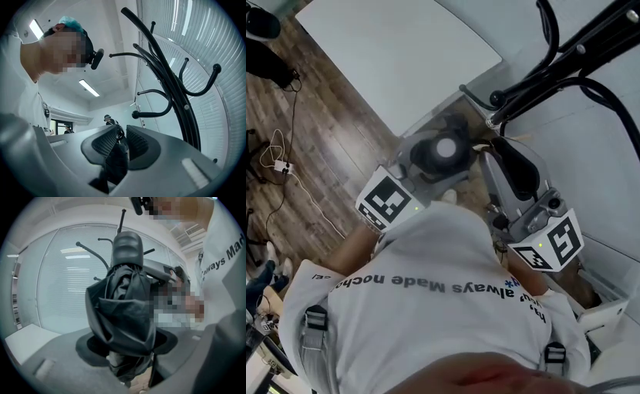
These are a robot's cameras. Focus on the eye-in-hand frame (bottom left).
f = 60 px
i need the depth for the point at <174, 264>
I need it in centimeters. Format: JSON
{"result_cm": 126.3}

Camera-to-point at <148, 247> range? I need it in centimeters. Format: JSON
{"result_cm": 97.0}

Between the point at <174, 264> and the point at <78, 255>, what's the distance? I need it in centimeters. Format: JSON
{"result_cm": 222.1}

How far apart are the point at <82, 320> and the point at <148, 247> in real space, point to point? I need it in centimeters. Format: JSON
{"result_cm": 174.2}

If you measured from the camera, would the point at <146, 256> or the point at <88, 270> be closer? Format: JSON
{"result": "point at <88, 270>"}

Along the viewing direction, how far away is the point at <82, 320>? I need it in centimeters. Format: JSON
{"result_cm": 65.0}

